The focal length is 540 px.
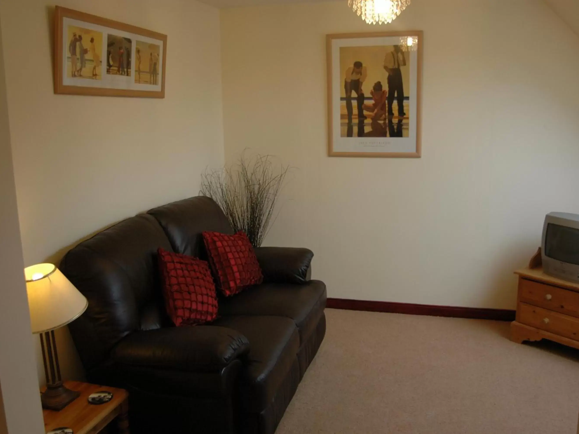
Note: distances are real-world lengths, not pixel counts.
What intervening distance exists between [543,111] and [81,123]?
3103mm

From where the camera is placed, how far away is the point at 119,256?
8.93 ft

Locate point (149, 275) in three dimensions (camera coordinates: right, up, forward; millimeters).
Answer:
(-749, -313, 2902)

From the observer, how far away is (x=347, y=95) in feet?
13.9

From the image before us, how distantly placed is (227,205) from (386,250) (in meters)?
1.35

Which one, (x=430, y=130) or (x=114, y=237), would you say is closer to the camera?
(x=114, y=237)

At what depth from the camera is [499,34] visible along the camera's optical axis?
3853 mm

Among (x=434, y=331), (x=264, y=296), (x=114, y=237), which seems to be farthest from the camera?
(x=434, y=331)

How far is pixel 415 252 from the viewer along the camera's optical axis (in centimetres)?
429

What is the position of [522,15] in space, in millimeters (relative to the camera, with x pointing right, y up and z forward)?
(1632, 1411, 3782)

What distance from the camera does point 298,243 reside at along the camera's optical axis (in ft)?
14.9

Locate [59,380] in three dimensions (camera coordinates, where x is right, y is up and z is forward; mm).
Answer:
(-1011, -721, 2386)

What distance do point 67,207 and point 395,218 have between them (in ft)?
8.16

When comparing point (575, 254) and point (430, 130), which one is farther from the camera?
point (430, 130)

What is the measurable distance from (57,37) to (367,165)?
245cm

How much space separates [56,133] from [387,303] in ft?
9.29

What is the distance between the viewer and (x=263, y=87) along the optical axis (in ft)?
14.4

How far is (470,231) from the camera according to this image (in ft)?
13.6

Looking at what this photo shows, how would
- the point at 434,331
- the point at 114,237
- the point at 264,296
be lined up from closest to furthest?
the point at 114,237, the point at 264,296, the point at 434,331

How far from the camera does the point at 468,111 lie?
13.1ft

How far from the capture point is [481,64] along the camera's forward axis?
3920 mm

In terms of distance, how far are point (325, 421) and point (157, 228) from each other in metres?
1.43

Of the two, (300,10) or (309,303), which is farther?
(300,10)
